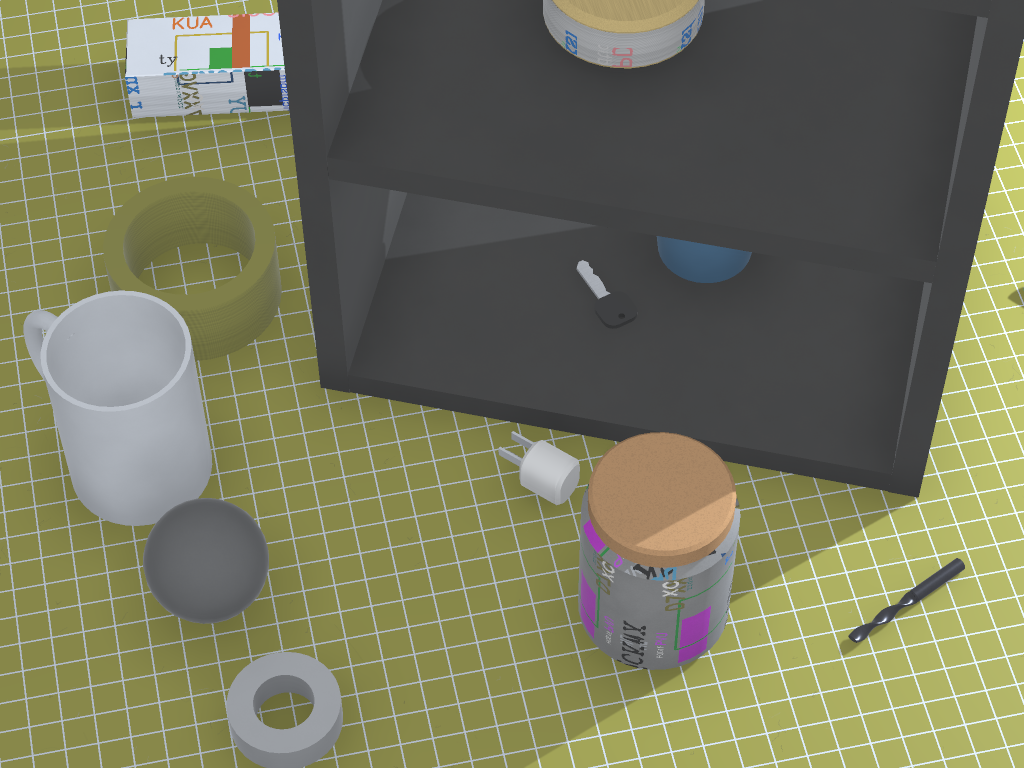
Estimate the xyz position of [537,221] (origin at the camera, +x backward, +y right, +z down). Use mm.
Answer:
(-1512, 15, -96)

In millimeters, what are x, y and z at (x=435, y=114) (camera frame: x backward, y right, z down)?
(-1310, -39, -139)

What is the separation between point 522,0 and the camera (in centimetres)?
135.7

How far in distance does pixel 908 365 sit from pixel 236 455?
1.262ft

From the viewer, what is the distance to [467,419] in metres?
1.449

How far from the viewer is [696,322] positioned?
4.814ft

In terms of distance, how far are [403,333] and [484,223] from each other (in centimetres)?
9.3

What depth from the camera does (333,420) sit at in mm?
1449

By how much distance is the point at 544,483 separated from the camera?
1398 millimetres

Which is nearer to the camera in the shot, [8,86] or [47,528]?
[47,528]

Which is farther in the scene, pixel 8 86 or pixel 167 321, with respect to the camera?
pixel 8 86

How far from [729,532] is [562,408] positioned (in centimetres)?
17.9

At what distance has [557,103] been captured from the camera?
131.4 centimetres

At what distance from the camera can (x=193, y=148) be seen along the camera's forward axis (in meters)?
1.569

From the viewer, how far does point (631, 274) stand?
148.8cm

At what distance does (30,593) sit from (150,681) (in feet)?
0.290

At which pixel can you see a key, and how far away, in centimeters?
[607,300], 147.3 centimeters

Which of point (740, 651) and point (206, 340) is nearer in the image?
point (740, 651)
